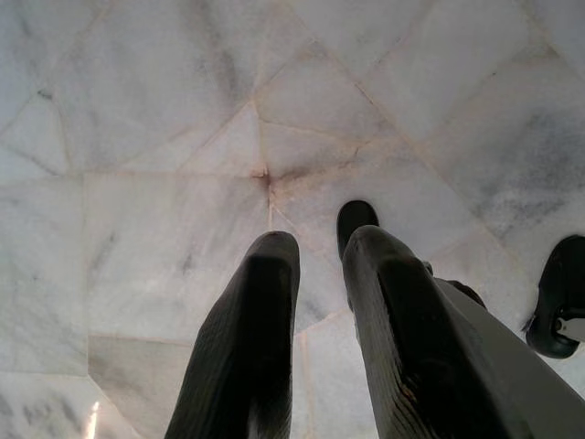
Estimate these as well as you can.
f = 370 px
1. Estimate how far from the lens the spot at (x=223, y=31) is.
It's 65.6 centimeters away.
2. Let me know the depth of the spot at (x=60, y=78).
Roughly 71.7 centimeters from the viewpoint.
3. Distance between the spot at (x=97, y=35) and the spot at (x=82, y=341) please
That's roughly 60.5 centimeters.
